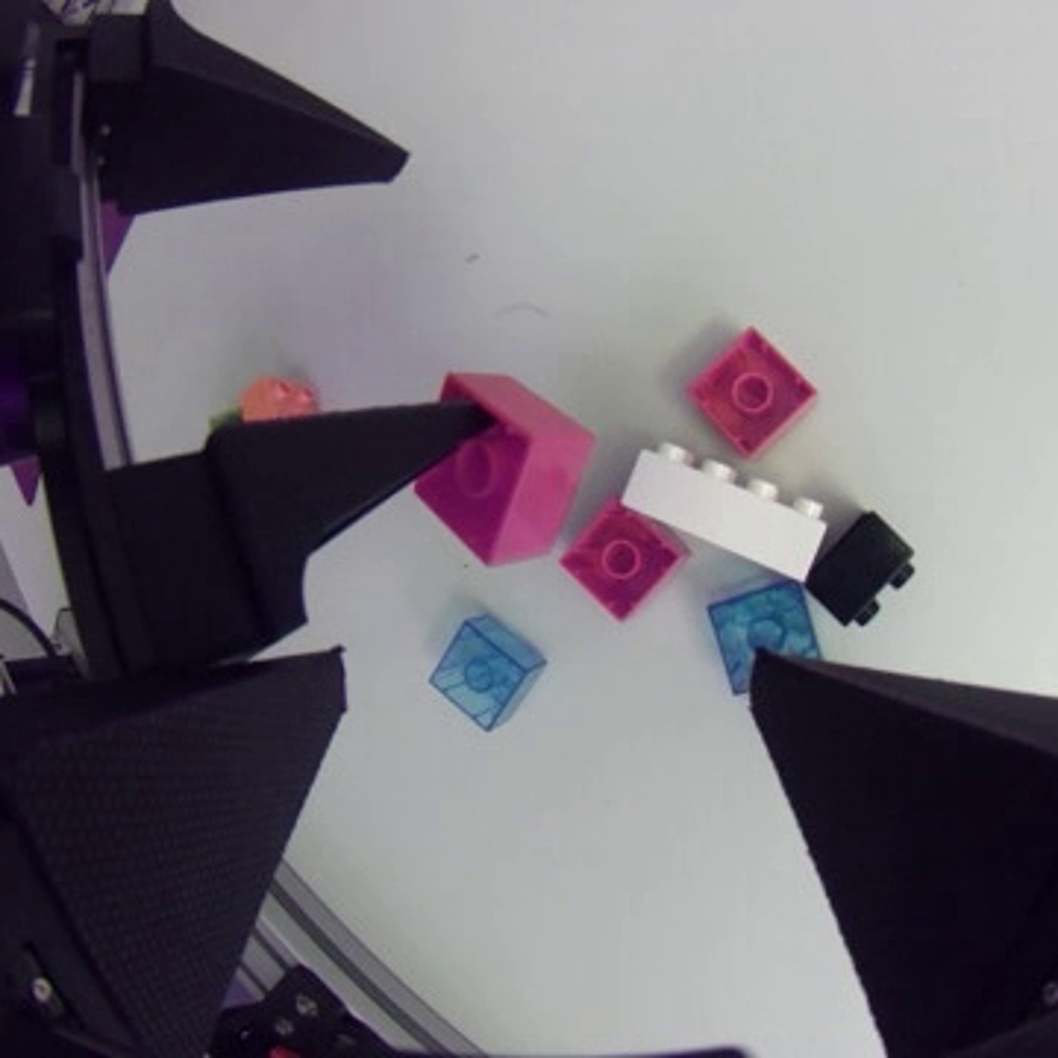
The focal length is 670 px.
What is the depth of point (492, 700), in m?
0.238
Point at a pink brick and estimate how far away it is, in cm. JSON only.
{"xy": [501, 489], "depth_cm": 13.8}
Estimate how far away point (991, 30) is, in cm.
18.3
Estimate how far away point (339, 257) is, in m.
0.303
